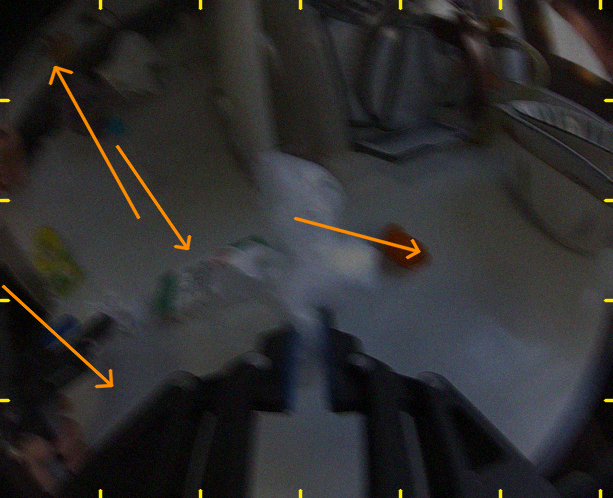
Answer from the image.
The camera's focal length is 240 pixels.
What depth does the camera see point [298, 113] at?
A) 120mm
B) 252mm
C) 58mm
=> B
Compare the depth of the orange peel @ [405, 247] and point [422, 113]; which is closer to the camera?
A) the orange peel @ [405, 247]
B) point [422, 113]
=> A
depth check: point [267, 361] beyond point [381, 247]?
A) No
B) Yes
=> A
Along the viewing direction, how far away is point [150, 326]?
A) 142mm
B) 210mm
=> B
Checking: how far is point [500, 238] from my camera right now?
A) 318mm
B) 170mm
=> B
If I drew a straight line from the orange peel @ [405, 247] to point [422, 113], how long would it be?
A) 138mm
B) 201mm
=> B
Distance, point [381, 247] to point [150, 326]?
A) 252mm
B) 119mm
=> A
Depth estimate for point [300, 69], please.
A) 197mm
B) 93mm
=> A
